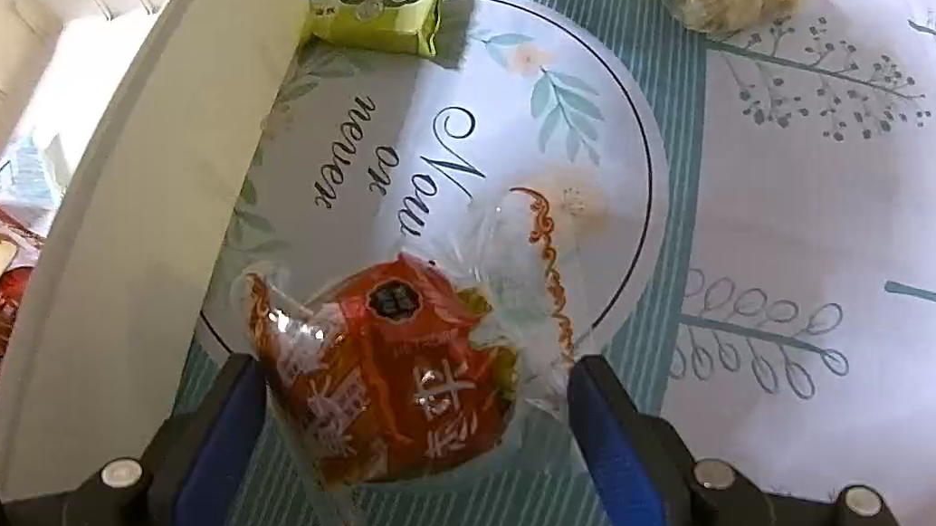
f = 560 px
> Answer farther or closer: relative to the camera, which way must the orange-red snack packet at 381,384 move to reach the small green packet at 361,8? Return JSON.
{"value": "farther"}
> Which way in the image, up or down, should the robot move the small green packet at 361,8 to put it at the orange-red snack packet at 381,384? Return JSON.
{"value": "down"}
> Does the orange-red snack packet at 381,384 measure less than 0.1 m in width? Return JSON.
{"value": true}
